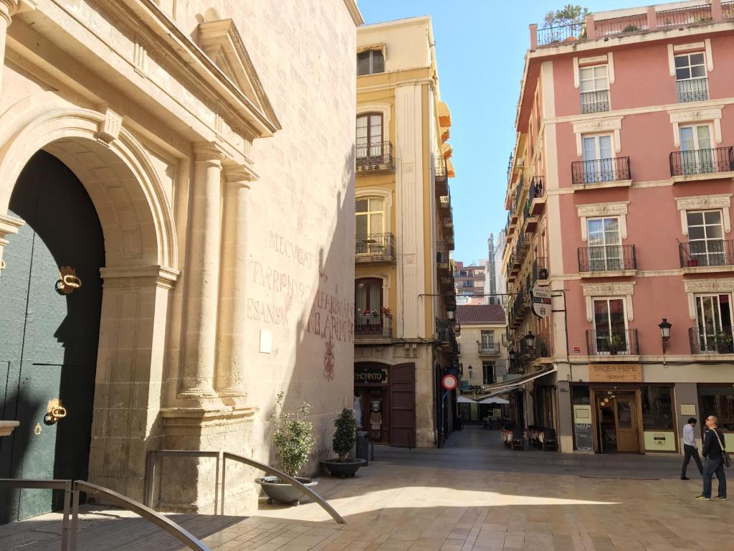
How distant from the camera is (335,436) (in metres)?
14.0

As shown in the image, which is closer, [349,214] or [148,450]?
[148,450]

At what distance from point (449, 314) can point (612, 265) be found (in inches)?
395

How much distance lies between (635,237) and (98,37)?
2179 centimetres

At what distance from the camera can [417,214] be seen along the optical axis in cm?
2598

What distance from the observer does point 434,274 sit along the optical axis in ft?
88.9

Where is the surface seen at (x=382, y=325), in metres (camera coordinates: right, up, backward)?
(0.66, -2.12, -25.48)

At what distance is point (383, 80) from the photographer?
27.5 m

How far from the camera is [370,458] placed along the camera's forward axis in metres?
19.0

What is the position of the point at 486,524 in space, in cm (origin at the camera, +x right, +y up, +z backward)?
(172, -358, -863)

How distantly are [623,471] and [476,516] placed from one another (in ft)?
34.1

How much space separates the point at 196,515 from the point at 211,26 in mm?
6840

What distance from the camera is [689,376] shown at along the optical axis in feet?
72.5

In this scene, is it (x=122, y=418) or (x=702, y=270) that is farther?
(x=702, y=270)

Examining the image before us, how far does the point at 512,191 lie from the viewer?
1638 inches

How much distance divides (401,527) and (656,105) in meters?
22.3

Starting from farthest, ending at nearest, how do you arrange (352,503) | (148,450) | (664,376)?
(664,376) > (352,503) > (148,450)

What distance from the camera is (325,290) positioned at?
14.7 m

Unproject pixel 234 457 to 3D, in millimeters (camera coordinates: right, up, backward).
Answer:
(-1677, -2304, -7598)

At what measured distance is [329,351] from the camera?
14922 mm

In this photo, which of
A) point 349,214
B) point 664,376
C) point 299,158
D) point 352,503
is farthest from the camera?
point 664,376

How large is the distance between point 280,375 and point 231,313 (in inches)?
113

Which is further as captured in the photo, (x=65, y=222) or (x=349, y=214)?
(x=349, y=214)
